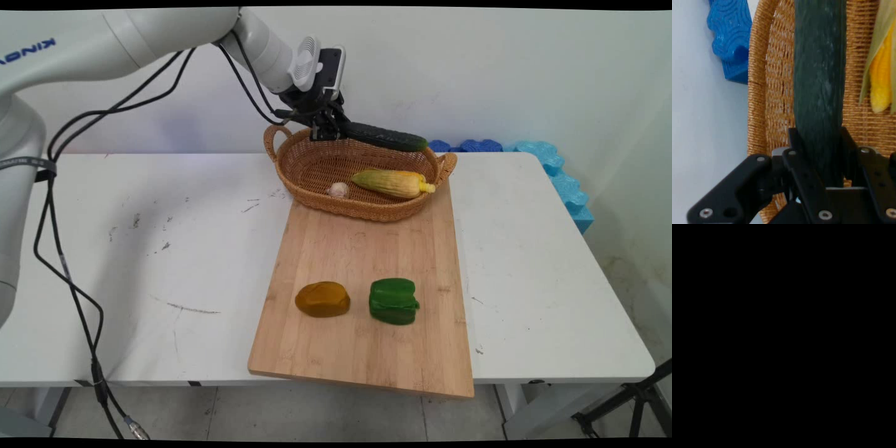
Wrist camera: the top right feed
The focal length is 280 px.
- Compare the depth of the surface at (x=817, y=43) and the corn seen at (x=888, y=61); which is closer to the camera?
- Closer: the surface at (x=817, y=43)
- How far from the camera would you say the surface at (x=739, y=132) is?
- 543 millimeters.
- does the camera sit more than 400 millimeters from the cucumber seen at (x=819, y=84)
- no
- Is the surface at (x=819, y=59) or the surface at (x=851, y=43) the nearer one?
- It's the surface at (x=819, y=59).
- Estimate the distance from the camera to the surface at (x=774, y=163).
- The depth is 150 millimeters.
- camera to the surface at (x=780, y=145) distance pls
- That's 303 millimeters.
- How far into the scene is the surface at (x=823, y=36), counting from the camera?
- I'd say 155 millimeters.
